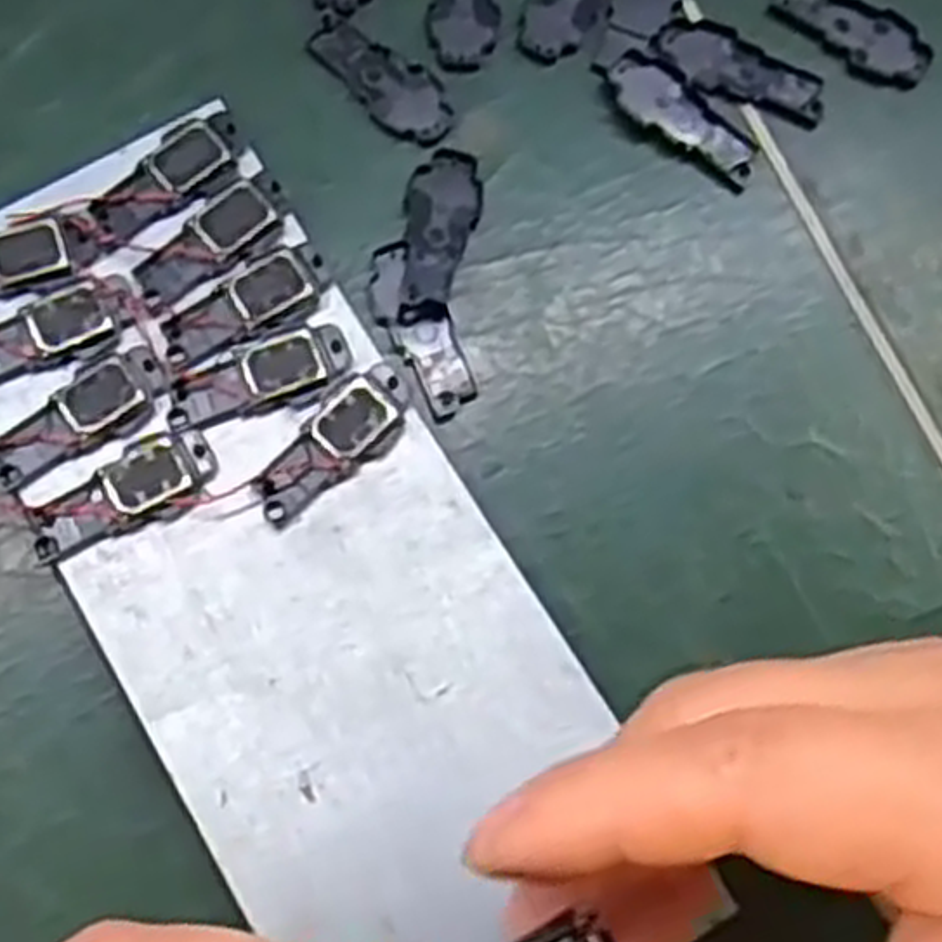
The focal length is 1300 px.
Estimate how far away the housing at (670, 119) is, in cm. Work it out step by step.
Edges: (605, 68), (750, 177)
Real size: about 4.1 cm
Size in the image = sqrt((750 - 605)^2 + (177 - 68)^2) = 181 px
Depth = focal length * real size / size in the image = 1300 * 4.1 / 181 = 29.4 cm
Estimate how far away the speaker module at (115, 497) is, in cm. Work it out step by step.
Edges: (36, 529), (216, 455)
Real size: about 3.9 cm
Size in the image = sqrt((216 - 36)^2 + (529 - 455)^2) = 195 px
Depth = focal length * real size / size in the image = 1300 * 3.9 / 195 = 26.0 cm
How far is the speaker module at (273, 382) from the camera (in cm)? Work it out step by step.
Edges: (177, 407), (349, 347)
Real size: about 3.7 cm
Size in the image = sqrt((349 - 177)^2 + (407 - 347)^2) = 182 px
Depth = focal length * real size / size in the image = 1300 * 3.7 / 182 = 26.4 cm
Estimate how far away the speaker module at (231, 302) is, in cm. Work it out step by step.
Edges: (166, 354), (316, 273)
Real size: about 3.6 cm
Size in the image = sqrt((316 - 166)^2 + (354 - 273)^2) = 170 px
Depth = focal length * real size / size in the image = 1300 * 3.6 / 170 = 27.5 cm
